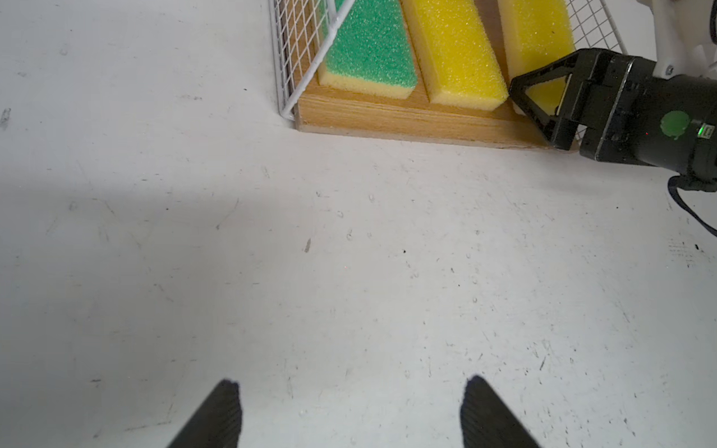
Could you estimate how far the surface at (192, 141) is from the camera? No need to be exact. About 210 mm
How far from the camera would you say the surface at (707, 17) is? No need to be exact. About 238 mm
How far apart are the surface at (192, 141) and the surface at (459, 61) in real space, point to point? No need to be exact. About 205 mm
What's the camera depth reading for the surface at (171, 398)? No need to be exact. About 177 mm
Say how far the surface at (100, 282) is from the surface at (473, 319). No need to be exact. About 220 mm
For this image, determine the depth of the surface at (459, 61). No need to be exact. About 289 mm
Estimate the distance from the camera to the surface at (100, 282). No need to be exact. About 174 mm
